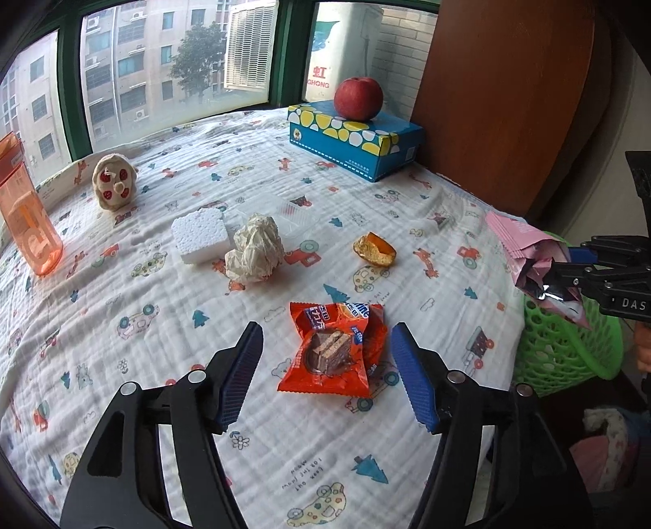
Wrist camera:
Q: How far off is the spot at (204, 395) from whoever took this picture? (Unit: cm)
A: 6.6 cm
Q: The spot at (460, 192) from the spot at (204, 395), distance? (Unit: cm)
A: 50.3 cm
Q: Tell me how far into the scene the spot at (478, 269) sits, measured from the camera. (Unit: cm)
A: 28.3 cm
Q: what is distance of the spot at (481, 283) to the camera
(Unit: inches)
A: 10.5 in
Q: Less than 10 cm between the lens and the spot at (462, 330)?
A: No
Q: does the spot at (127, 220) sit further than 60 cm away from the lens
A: No
